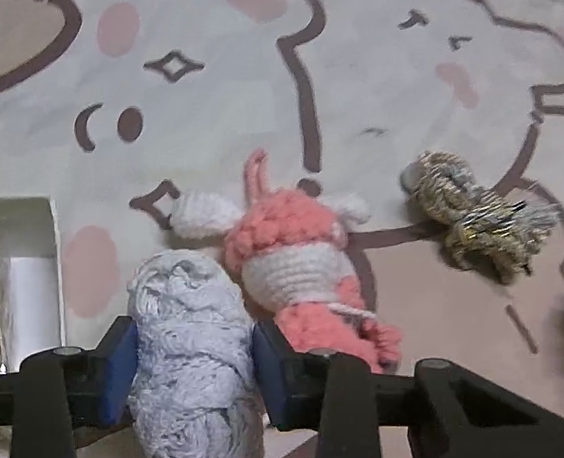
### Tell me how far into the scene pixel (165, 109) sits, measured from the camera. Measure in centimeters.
The depth is 29.2 cm.

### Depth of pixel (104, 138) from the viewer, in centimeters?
Estimated at 27.2 cm.

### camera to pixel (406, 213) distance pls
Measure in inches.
The depth is 12.1 in.

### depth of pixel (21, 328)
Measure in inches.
The depth is 8.2 in.

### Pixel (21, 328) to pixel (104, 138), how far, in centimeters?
I'd say 11.7 cm.

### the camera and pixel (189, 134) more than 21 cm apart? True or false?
True

